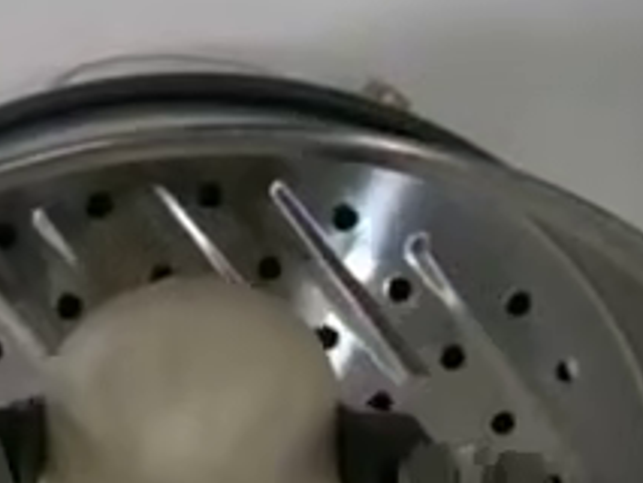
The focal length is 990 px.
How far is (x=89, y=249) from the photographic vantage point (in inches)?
9.61

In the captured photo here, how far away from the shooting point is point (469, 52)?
41.2 cm

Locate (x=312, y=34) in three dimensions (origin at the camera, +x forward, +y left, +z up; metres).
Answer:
(0.393, 0.005, 0.082)

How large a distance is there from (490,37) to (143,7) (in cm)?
14.1

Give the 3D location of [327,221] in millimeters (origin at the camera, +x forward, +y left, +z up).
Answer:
(259, 0, 5)

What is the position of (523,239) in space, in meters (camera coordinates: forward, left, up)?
(0.273, -0.051, 0.001)

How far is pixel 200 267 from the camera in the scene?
252 mm

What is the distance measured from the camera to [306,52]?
1.293 feet

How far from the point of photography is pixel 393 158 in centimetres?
18.8

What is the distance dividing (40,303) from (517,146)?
0.796ft

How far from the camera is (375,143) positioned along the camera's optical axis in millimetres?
183

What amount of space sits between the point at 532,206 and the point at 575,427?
0.12 m

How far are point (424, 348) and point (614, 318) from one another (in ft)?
0.17

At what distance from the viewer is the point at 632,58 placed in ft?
1.41

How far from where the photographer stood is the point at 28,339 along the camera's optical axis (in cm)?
24.6

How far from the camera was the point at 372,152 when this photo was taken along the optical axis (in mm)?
186
